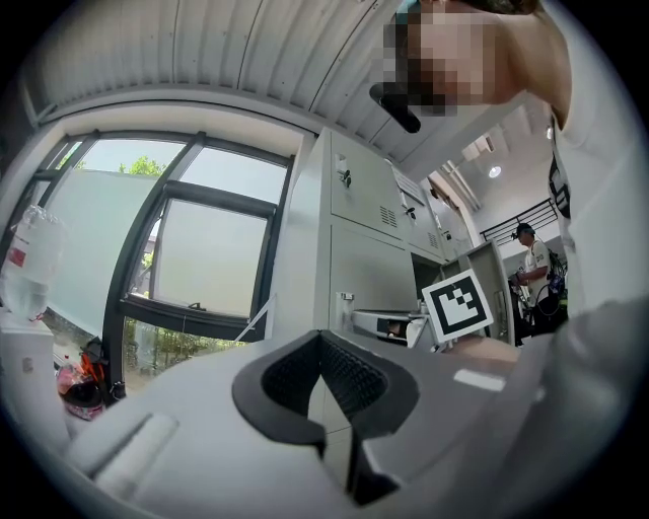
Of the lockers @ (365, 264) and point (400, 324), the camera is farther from the lockers @ (365, 264).
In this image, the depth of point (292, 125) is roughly 113cm.
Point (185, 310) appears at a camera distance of 70cm.
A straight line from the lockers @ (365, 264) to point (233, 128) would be 161cm long.
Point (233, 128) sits 101cm from the camera.
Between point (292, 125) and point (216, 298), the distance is 156cm.
